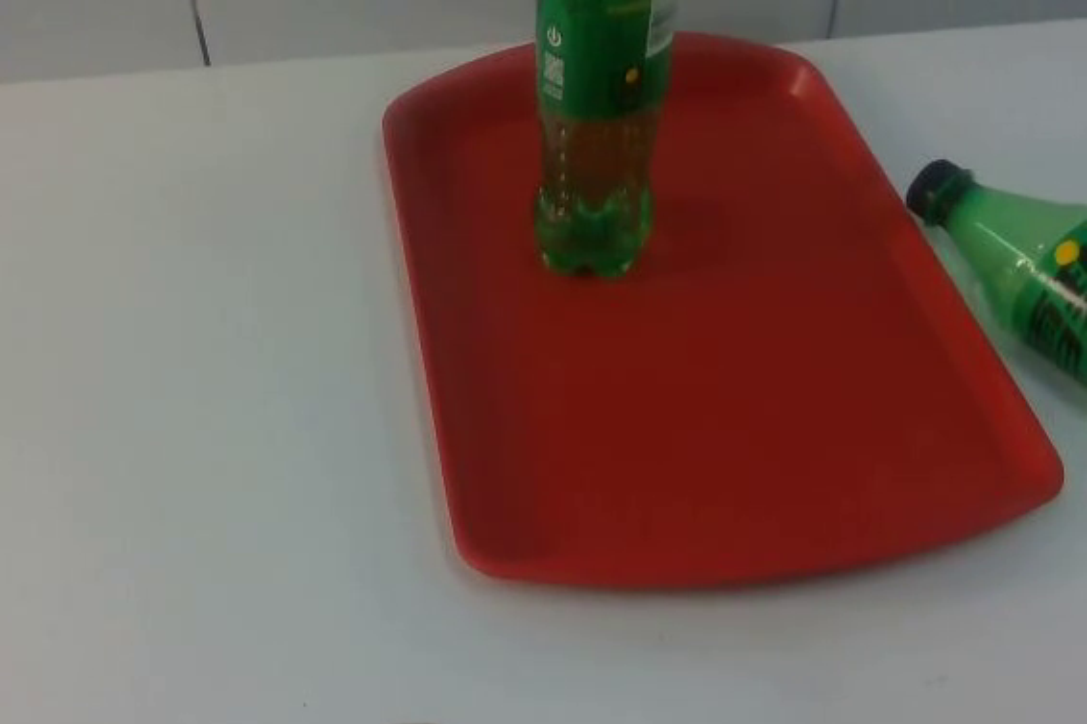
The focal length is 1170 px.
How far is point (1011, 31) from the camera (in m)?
0.74
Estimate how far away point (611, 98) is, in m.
0.51
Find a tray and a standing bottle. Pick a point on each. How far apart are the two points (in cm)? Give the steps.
Tray: pixel (723, 421), depth ≈ 52.6 cm
Standing bottle: pixel (600, 154), depth ≈ 53.3 cm
Difference in the image plane ≈ 13.2 cm
Depth difference = 53.3 - 52.6 = 0.7 cm
Distance = sqrt(difference in the image plane^2 + depth difference^2) = sqrt(13.2^2 + 0.7^2) = 13.2 cm
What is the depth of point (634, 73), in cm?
49.9
